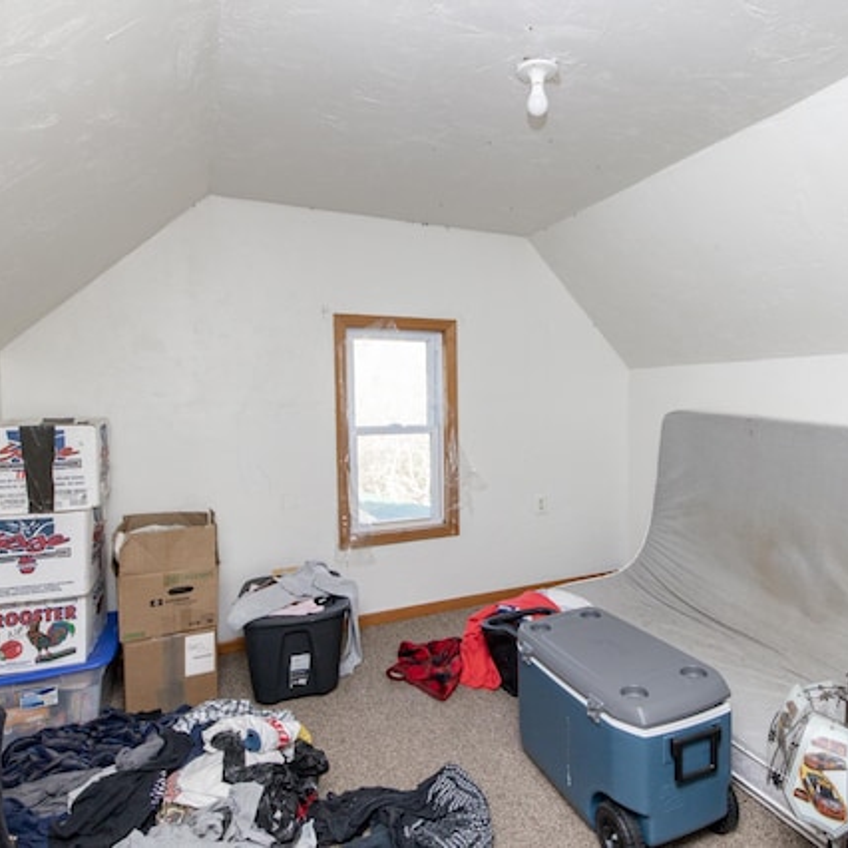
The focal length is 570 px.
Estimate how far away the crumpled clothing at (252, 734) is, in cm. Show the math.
Edge pixels: (202, 733), (301, 736)
Real size ~ 35.4 cm
Size in pixels = sqrt((301 - 202)**2 + (736 - 733)**2) = 99 px
Depth = focal length * real size / size in pixels = 570 * 35.4 / 99 = 203.8 cm
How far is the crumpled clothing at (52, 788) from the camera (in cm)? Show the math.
Edge pixels: (5, 800), (113, 767)
Real size ~ 35.4 cm
Size in pixels = sqrt((113 - 5)**2 + (800 - 767)**2) = 113 px
Depth = focal length * real size / size in pixels = 570 * 35.4 / 113 = 178.6 cm
